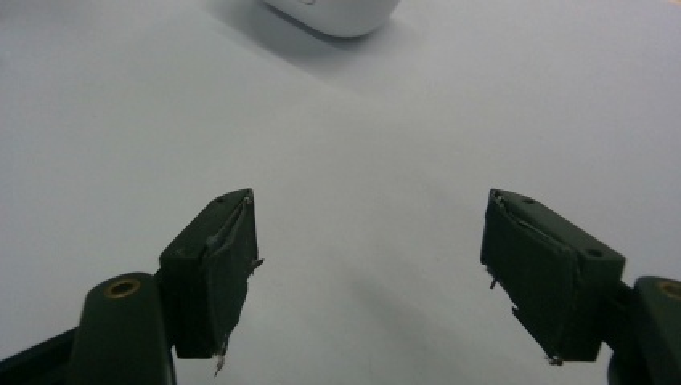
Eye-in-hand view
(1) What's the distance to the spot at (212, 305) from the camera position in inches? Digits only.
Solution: 2.7
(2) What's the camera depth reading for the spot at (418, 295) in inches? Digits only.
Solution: 6.1
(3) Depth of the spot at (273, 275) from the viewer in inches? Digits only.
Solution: 6.2
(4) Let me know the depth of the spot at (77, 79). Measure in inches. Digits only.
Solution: 8.7
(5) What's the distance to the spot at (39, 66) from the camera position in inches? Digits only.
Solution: 8.9
